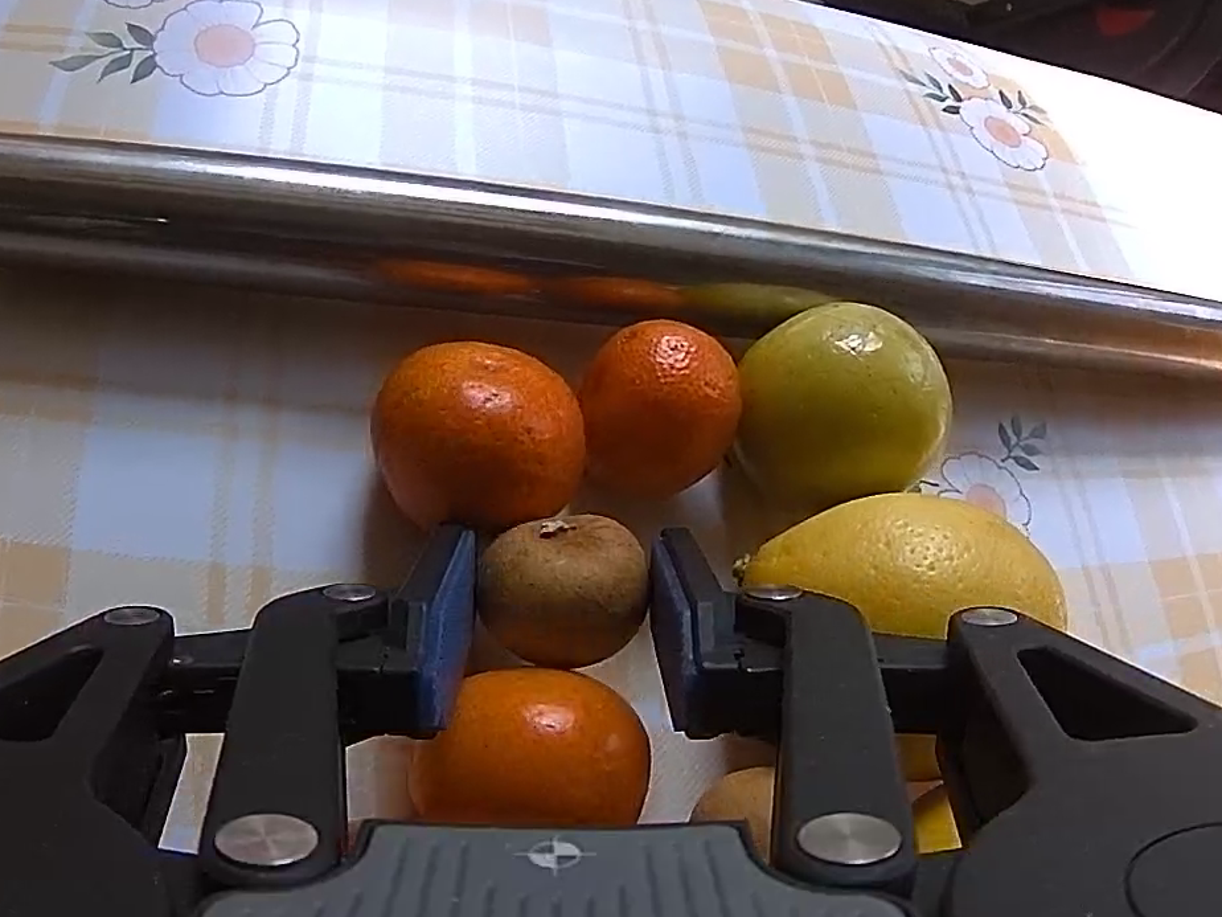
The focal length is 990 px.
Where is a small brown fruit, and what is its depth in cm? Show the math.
Pixel: (562, 590)
Edge pixels: (562, 514), (562, 668)
Span in pixels = 668 - 514 = 154 px
Real span ≈ 2.4 cm
Distance from the camera = focal length × real span / span in pixels = 990 × 2.4 / 154 = 15.4 cm
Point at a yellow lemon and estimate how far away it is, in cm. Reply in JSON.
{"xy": [905, 565], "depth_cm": 15.5}
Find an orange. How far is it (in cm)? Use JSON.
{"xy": [536, 746], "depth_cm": 13.7}
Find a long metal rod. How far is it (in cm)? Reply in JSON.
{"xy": [443, 212], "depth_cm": 19.6}
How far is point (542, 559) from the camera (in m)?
0.144
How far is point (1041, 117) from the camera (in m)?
0.355
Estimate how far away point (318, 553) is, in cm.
17.6
